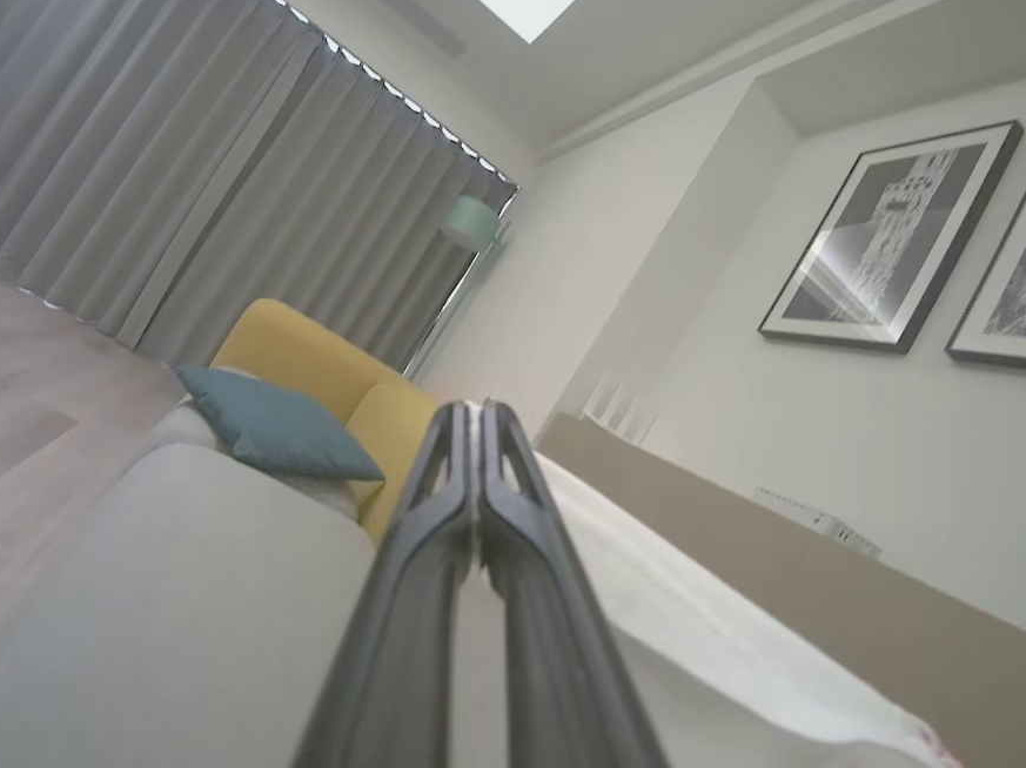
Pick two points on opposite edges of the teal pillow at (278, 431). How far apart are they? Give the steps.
True size: about 52.8 cm
Opposite edges: (192, 400), (379, 468)
Apparent size = sqrt((379 - 192)^2 + (468 - 400)^2) = 199 px
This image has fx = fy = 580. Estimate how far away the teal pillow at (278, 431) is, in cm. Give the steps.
Depth = focal length * true size / apparent size = 580 * 52.8 / 199 = 153.9 cm
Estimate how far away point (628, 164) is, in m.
2.38
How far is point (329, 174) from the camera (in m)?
3.35
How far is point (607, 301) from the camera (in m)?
1.89
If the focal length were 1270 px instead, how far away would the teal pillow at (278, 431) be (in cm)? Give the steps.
Depth = focal length * true size / apparent size = 1270 * 52.8 / 199 = 337.0 cm
